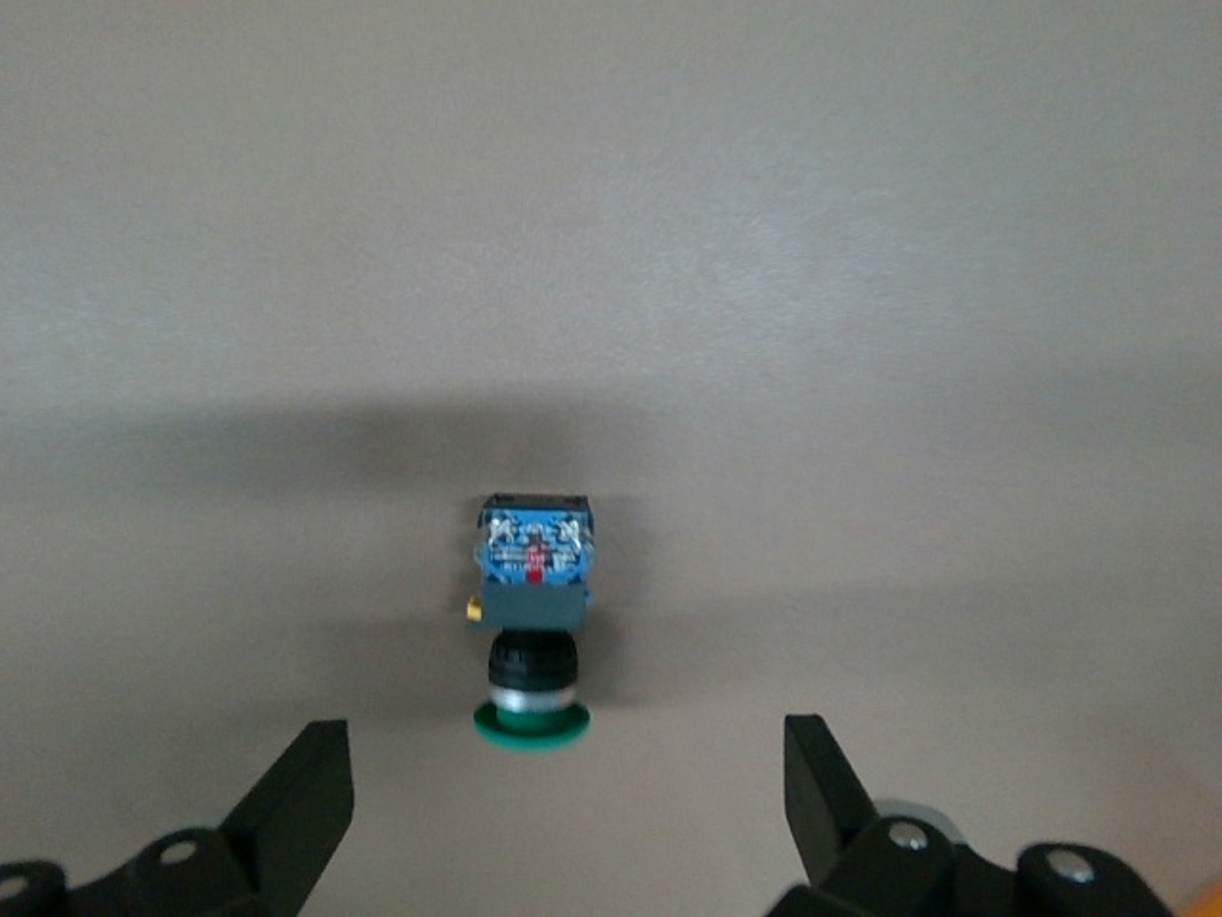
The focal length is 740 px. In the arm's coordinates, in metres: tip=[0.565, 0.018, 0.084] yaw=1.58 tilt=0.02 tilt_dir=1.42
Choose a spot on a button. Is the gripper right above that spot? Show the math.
Button: at (533, 612)
Spot straight below the gripper: (574, 636)
Gap right in the image ≈ -0.012 m
Gap up in the image ≈ 0.008 m
Image right, in the arm's axes = (cos(yaw), sin(yaw)) = (cos(1.58), sin(1.58)) = (-0.009, 1.000)
Image up, in the arm's axes = (-sin(yaw), cos(yaw)) = (-1.000, -0.009)
Move = gap right * image right + gap up * image up = -0.012 * (-0.009, 1.000) + 0.008 * (-1.000, -0.009) = (-0.008, -0.012) m
Goal = tip + move = (0.565, 0.018) + (-0.008, -0.012) = (0.557, 0.006) m
Distance to move = sqrt((-0.008)^2 + (-0.012)^2) = 0.014 m
Lined up (within 0.02 m)? 0.014 < 0.02, so yes
